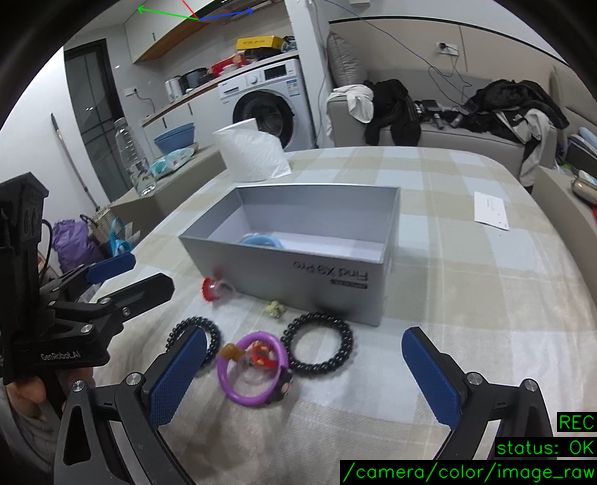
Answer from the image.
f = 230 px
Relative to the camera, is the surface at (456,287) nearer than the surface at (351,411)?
No.
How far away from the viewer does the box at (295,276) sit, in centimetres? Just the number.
15.5
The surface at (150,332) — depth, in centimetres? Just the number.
19.3
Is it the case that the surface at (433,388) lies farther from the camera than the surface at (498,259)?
No.
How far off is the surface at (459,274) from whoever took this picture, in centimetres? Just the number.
17.0
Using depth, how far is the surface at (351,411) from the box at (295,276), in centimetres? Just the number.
9.6
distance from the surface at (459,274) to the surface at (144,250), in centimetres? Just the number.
44.4
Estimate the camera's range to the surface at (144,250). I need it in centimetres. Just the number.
33.9
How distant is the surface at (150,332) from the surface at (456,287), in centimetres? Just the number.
29.6
